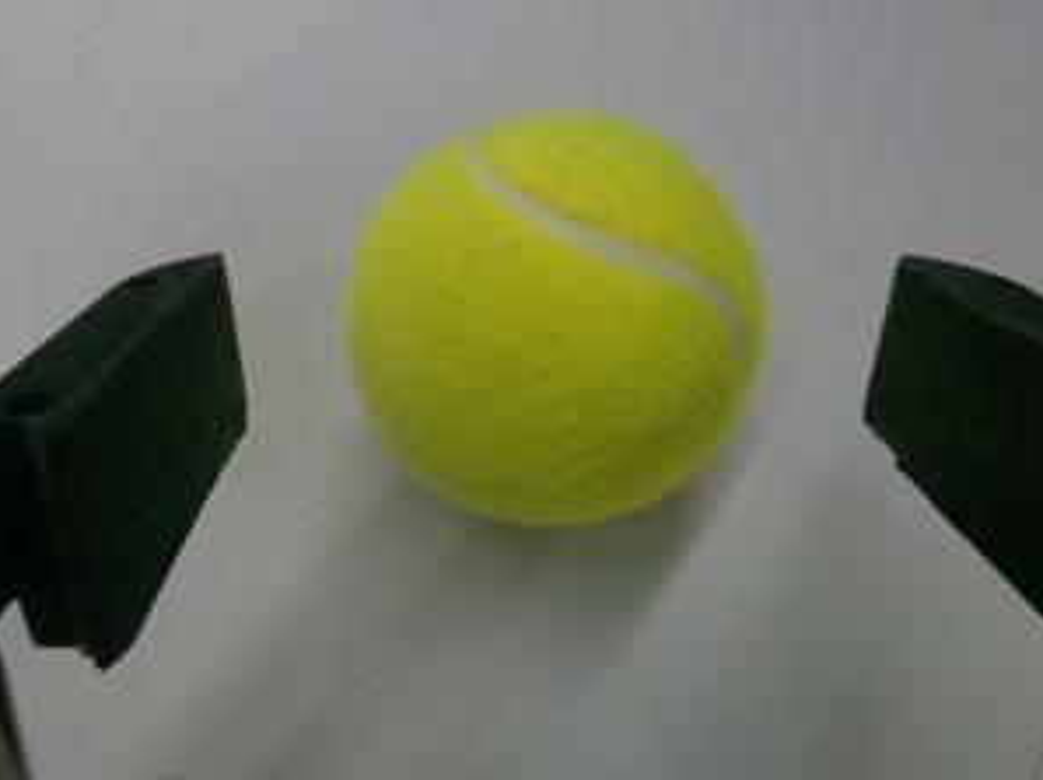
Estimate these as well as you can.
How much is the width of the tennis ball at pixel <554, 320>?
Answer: 6.0 cm
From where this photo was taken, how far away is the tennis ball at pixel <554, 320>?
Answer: 9.4 cm
